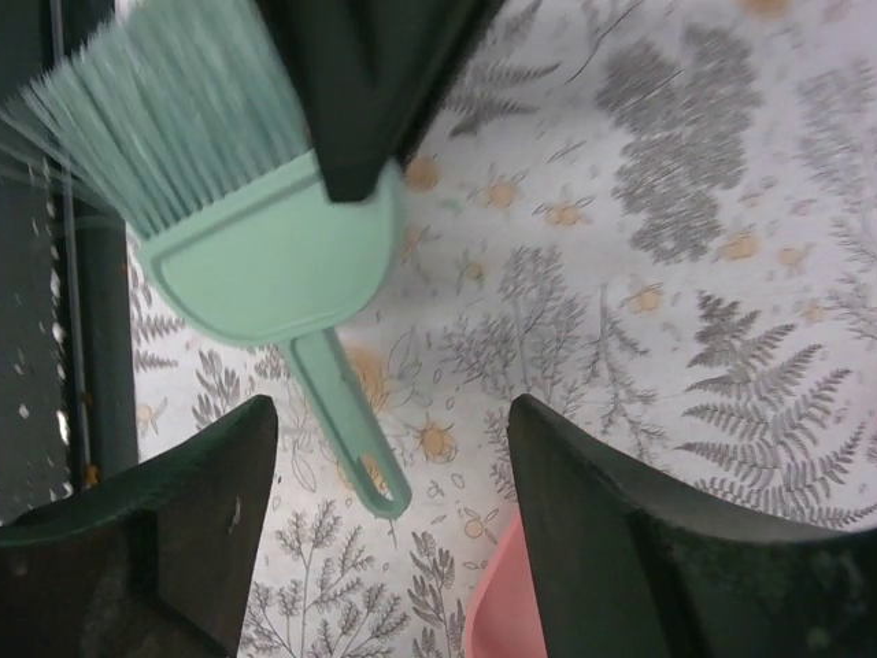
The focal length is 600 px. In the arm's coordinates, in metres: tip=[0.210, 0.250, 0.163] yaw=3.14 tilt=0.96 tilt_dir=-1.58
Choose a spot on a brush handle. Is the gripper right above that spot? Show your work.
Brush handle: at (318, 363)
Where the gripper would land: (392, 396)
Error right in the image ~ -0.026 m
Error up in the image ~ 0.013 m
Image right, in the arm's axes = (cos(yaw), sin(yaw)) = (cos(3.14), sin(3.14)) = (-1.000, 0.002)
Image up, in the arm's axes = (-sin(yaw), cos(yaw)) = (-0.002, -1.000)
Move = error right * image right + error up * image up = -0.026 * (-1.000, 0.002) + 0.013 * (-0.002, -1.000) = (0.026, -0.013) m
Goal = tip + move = (0.210, 0.250) + (0.026, -0.013) = (0.236, 0.237) m
Distance to move = sqrt(0.026**2 + (-0.013)**2) = 0.029 m
Lined up (within 0.02 m)? 0.029 >= 0.02, so no
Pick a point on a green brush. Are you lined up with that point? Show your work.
Green brush: at (165, 110)
Where the gripper would land: (392, 396)
Error right in the image ~ -0.073 m
Error up in the image ~ 0.094 m
Image right, in the arm's axes = (cos(yaw), sin(yaw)) = (cos(3.14), sin(3.14)) = (-1.000, 0.002)
Image up, in the arm's axes = (-sin(yaw), cos(yaw)) = (-0.002, -1.000)
Move = error right * image right + error up * image up = -0.073 * (-1.000, 0.002) + 0.094 * (-0.002, -1.000) = (0.073, -0.094) m
Goal = tip + move = (0.210, 0.250) + (0.073, -0.094) = (0.283, 0.156) m
Distance to move = sqrt(0.073**2 + (-0.094)**2) = 0.119 m
Lined up (within 0.02 m)? 0.119 >= 0.02, so no
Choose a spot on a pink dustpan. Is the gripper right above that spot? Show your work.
Pink dustpan: at (503, 627)
Where the gripper would land: (392, 396)
Error right in the image ~ 0.056 m
Error up in the image ~ -0.118 m
Image right, in the arm's axes = (cos(yaw), sin(yaw)) = (cos(3.14), sin(3.14)) = (-1.000, 0.002)
Image up, in the arm's axes = (-sin(yaw), cos(yaw)) = (-0.002, -1.000)
Move = error right * image right + error up * image up = 0.056 * (-1.000, 0.002) + (-0.118) * (-0.002, -1.000) = (-0.056, 0.118) m
Goal = tip + move = (0.210, 0.250) + (-0.056, 0.118) = (0.154, 0.368) m
Distance to move = sqrt((-0.056)**2 + 0.118**2) = 0.131 m
Lined up (within 0.02 m)? 0.131 >= 0.02, so no
